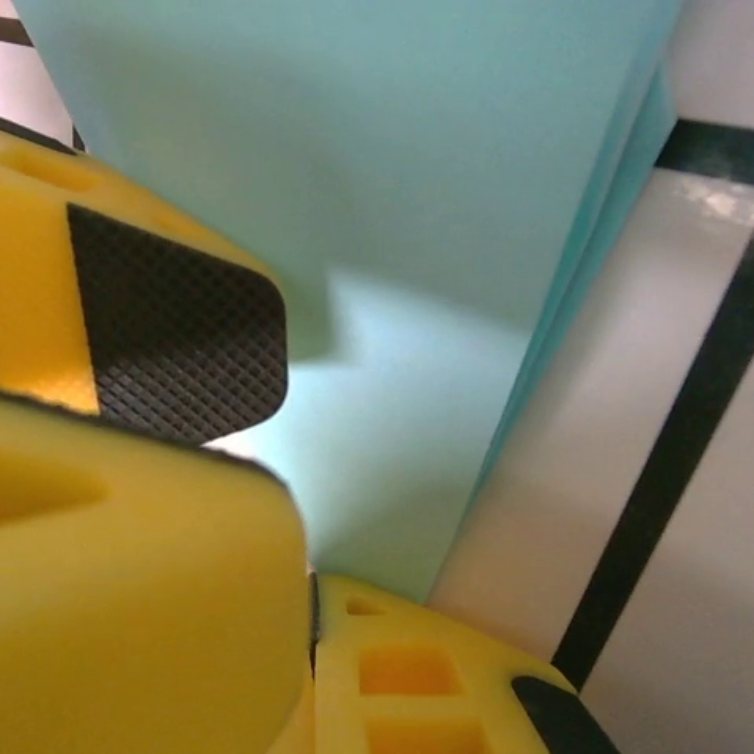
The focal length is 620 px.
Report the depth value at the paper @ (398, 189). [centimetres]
roughly 6.3 cm

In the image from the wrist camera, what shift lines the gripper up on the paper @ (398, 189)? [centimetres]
right 0.8 cm, then up 6.2 cm

